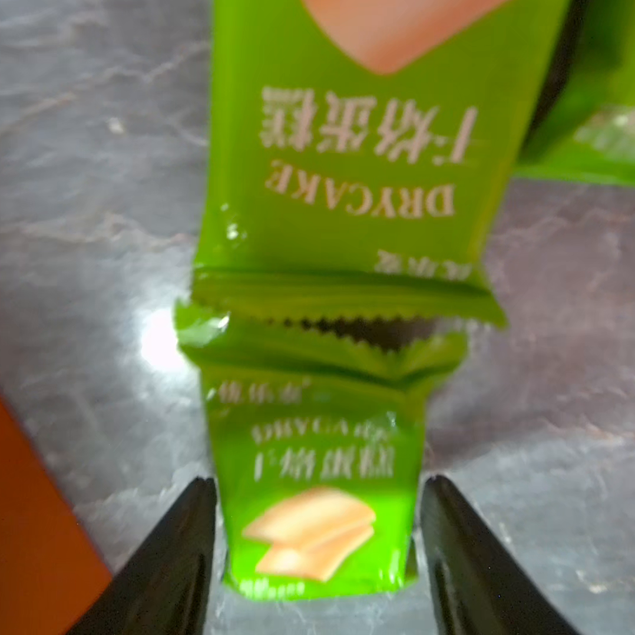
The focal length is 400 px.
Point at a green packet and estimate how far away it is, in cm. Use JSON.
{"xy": [386, 38], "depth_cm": 4.9}
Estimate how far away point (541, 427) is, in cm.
9.5
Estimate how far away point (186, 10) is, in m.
0.061
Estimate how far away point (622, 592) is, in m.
0.125
